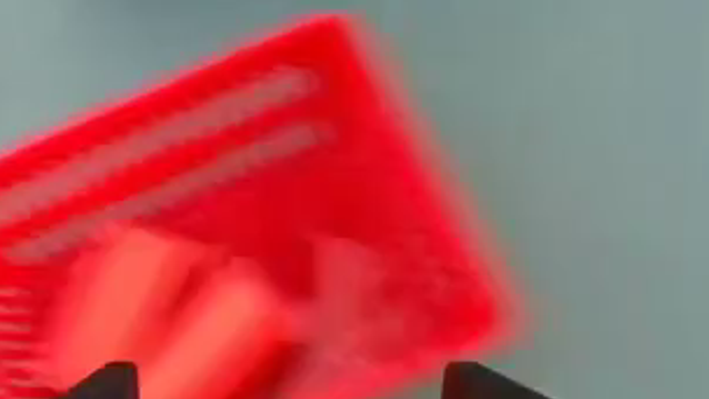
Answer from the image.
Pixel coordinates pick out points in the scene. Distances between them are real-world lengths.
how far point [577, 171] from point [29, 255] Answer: 18.6 cm
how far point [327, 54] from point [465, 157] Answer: 6.3 cm
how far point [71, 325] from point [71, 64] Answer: 12.3 cm
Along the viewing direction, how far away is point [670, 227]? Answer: 25.5 cm
